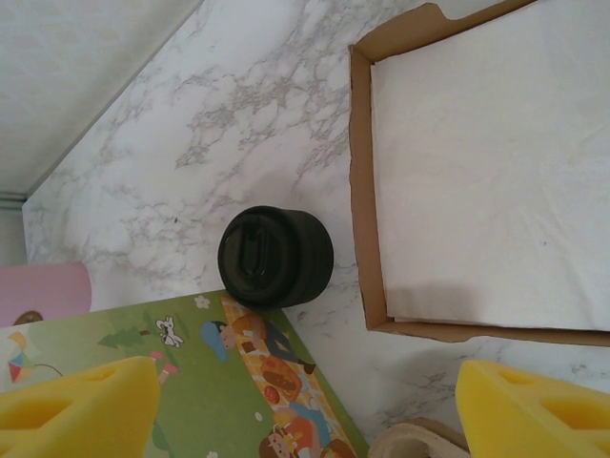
Give me the range from the camera to the box at 477,162. Measure in cm.
24.8
How far apart, point to point, are the box at 477,162 and the surface at 583,427 (cm)?
20.5
Camera-to-surface at 438,58 range (cm)?
26.3
distance camera the surface at 20,158
Measure in cm.
71.5
Along the viewing direction, how far away is the surface at 583,427 (cm)?
7.0
Under 190 cm from the camera, the surface at 29,239? Reply YES or NO.
YES.
